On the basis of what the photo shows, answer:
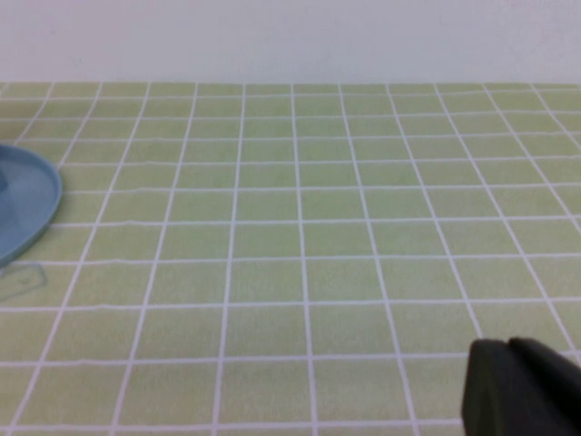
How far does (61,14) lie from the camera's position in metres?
0.55

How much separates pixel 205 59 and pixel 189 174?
0.18 m

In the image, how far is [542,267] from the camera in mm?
375

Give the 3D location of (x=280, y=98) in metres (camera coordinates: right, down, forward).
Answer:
(-0.003, -0.132, 0.572)

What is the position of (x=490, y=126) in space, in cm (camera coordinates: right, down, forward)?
(19.8, -9.4, 52.8)

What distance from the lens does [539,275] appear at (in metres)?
0.37

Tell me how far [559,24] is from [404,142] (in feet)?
0.72

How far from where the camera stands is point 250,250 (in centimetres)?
38.5

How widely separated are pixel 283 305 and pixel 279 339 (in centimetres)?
2.7

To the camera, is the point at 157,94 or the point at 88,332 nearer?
the point at 88,332

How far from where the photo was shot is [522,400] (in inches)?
3.58

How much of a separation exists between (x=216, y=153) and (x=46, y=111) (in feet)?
0.62

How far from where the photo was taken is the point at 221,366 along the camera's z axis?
0.31m

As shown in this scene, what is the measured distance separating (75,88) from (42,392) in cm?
38.6

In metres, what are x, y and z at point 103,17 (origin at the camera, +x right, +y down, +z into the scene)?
(-0.179, -0.208, 0.552)

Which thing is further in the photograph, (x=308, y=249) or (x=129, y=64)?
(x=129, y=64)

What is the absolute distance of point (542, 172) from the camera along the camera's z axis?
0.47 meters

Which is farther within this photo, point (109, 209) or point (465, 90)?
point (465, 90)

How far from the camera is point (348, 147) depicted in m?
0.50

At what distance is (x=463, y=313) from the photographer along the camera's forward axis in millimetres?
341

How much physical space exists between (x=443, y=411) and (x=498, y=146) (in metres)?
0.29
